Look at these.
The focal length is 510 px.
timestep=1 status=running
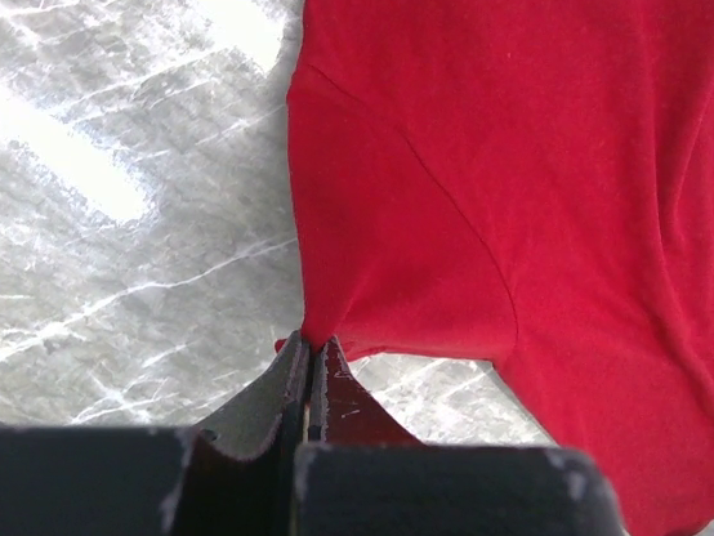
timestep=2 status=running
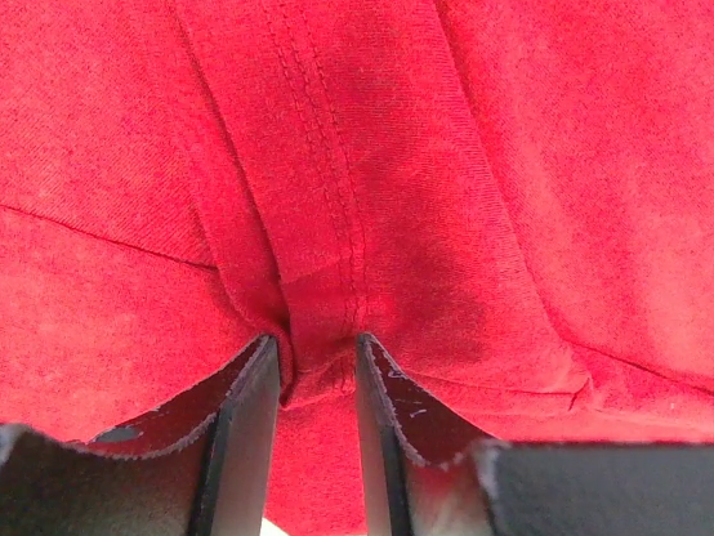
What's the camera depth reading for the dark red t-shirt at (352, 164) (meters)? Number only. 0.136
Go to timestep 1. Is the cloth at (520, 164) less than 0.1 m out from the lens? No.
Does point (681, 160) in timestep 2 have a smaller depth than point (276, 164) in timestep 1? Yes.
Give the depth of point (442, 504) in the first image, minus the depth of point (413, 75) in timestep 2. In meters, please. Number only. -0.097
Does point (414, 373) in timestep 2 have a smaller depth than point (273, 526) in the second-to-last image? No.
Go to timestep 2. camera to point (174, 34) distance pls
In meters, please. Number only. 0.115
